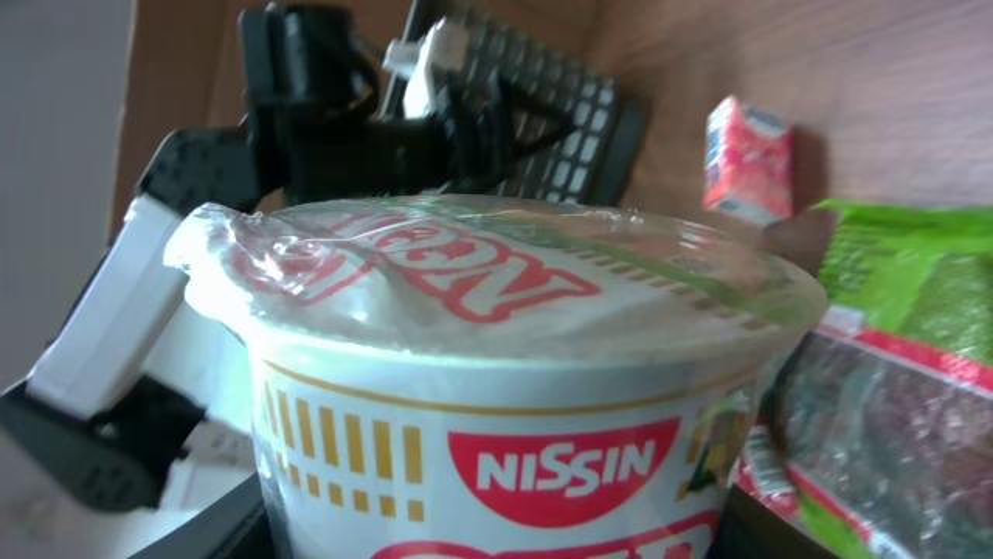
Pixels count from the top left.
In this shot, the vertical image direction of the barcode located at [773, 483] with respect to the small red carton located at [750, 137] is down.
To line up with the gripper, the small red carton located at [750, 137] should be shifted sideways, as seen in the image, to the left.
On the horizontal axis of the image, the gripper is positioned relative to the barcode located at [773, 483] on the left.
